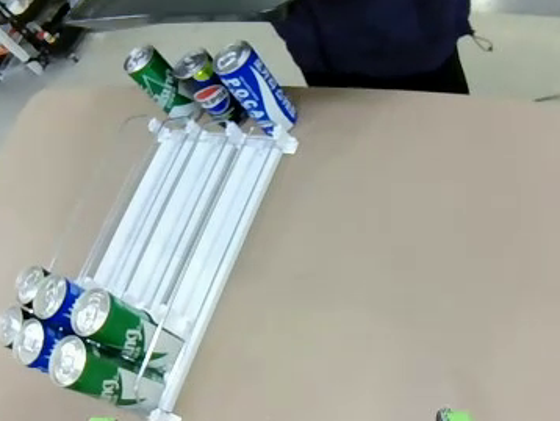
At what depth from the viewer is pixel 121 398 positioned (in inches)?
21.94

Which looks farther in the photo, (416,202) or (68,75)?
(68,75)

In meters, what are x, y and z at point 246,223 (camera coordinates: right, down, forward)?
(-0.040, 0.015, 0.680)

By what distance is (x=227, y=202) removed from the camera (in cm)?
70.8

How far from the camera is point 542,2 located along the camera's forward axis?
1.779 meters

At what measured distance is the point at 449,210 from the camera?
0.572m

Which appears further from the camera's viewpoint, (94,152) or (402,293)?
(94,152)

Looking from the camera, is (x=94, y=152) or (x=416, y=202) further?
(x=94, y=152)

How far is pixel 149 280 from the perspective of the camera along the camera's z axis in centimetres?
70.8

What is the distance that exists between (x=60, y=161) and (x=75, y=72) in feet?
7.279

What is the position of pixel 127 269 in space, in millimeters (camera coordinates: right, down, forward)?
(-203, 77, 735)

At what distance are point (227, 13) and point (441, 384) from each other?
40.1 centimetres

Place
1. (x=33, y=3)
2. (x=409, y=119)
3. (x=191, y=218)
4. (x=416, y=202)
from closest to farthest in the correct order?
(x=416, y=202) → (x=409, y=119) → (x=191, y=218) → (x=33, y=3)

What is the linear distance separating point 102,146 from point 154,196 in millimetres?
196

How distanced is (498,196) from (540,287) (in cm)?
10.9

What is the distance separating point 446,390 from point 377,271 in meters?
0.145

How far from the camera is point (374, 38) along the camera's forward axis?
777 millimetres

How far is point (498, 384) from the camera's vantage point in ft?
1.531

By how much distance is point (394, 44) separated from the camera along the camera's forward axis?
784 millimetres

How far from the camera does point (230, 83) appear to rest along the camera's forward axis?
0.660 metres

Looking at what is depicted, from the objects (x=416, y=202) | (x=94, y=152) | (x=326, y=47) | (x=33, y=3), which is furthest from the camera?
(x=33, y=3)

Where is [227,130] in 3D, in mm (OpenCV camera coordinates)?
(-70, -106, 748)

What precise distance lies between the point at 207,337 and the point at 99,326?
14.8 centimetres
